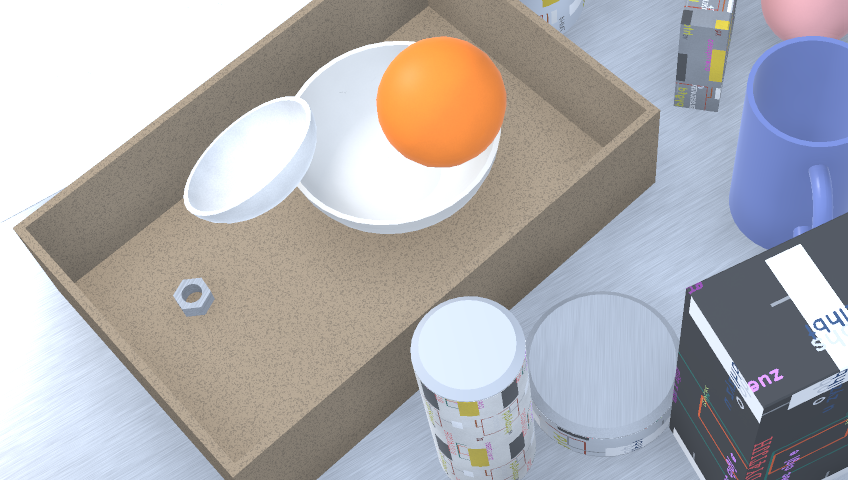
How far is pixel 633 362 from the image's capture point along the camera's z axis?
2.382 feet

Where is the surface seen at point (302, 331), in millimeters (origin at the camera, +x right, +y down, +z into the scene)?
(-69, 52, 792)

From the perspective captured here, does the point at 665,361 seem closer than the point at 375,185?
Yes

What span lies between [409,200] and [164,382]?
177 millimetres

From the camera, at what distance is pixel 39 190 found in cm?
201.9

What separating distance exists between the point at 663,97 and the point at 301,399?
28.8 centimetres

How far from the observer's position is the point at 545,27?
0.789 metres

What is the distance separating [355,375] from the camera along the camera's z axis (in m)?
0.699

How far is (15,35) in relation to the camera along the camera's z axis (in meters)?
2.169

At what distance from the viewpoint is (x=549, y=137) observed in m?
0.838

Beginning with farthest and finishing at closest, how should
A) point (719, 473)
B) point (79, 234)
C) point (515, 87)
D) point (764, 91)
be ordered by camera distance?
point (515, 87)
point (79, 234)
point (764, 91)
point (719, 473)

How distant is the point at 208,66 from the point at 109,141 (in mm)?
188

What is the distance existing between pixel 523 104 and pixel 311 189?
146 mm

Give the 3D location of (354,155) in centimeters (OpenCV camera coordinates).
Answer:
(-4.2, -5.1, 84.1)

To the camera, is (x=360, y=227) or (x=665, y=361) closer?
(x=665, y=361)

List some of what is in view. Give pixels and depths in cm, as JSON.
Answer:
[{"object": "nut", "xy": [189, 289], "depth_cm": 80.7}, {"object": "mug", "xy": [781, 162], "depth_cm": 71.1}]

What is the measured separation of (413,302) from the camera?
2.603 ft

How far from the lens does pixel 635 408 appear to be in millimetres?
713
